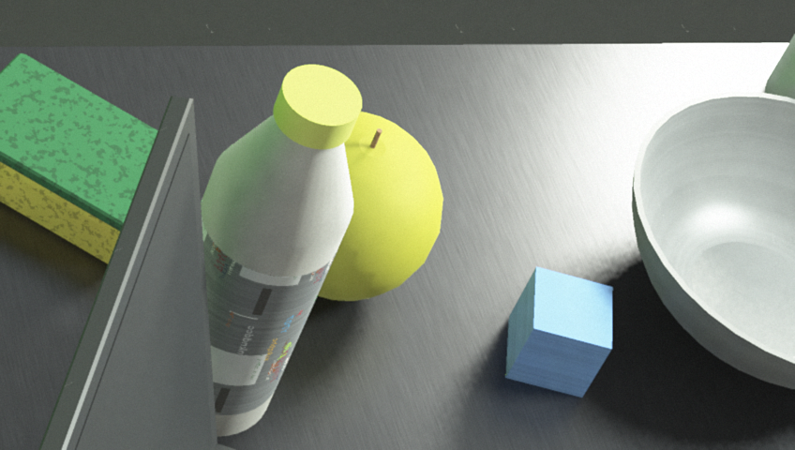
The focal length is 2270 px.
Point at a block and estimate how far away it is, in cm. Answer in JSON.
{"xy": [560, 332], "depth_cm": 97.8}
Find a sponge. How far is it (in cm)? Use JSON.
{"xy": [67, 156], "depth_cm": 96.7}
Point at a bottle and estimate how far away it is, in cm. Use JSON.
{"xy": [274, 236], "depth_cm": 84.1}
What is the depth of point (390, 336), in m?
0.995
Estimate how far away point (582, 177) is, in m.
1.100
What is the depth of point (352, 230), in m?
0.945
